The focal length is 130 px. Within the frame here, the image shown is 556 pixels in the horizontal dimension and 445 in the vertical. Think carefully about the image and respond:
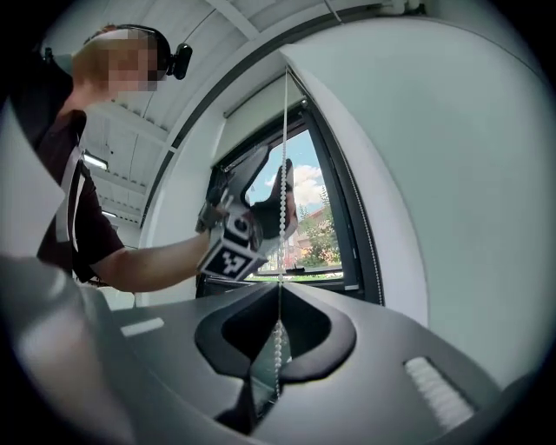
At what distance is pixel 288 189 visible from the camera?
0.193 metres

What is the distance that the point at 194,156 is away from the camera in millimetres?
701

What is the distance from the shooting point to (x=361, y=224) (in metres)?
0.269

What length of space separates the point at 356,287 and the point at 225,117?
155.5 cm

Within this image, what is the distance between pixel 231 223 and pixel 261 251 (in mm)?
50

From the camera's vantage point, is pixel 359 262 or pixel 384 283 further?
pixel 359 262

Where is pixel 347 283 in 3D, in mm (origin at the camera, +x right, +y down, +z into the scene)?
(154, 145, 271)

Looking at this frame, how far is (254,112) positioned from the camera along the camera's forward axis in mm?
720

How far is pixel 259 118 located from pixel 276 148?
21.3 cm

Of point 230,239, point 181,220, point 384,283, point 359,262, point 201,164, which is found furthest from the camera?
point 201,164

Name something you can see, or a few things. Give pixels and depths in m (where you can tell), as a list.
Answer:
- bead chain (285, 157)
- roller blind (260, 116): 0.659 m

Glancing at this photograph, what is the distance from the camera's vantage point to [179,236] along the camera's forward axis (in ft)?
1.806

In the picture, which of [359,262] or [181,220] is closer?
[359,262]

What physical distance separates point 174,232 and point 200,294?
0.332 meters

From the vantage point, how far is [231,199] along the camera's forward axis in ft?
0.569

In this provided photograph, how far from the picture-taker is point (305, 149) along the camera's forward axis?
0.625 m

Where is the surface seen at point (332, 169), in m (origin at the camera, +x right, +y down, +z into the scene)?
(0.154, -0.159, 0.371)

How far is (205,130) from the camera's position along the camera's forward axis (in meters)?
0.805
